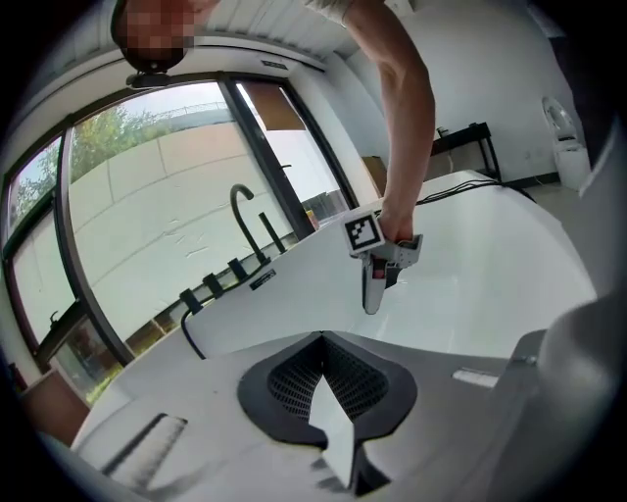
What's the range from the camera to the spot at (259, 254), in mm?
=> 549 mm.
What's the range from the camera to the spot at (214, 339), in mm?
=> 378 mm.
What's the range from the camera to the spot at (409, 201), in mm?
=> 243 mm.
